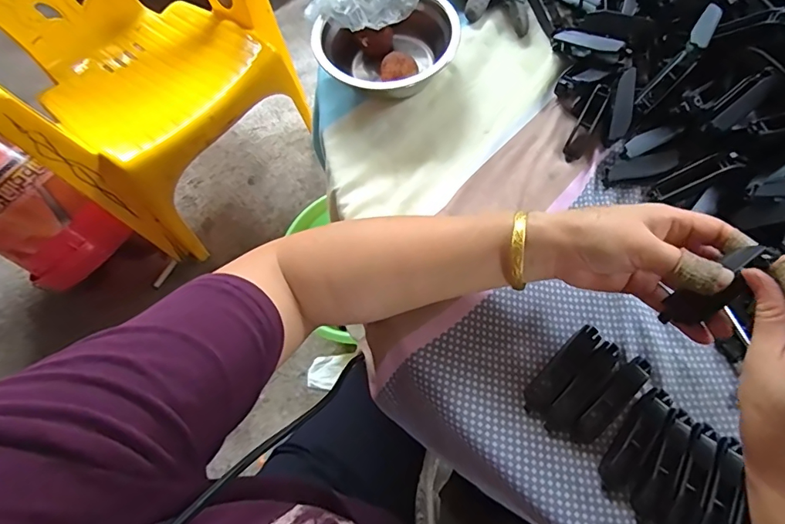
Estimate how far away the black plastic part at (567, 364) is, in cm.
34.0
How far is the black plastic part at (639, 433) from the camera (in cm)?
31.7
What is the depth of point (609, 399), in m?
0.33
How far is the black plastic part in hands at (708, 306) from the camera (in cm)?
28.4
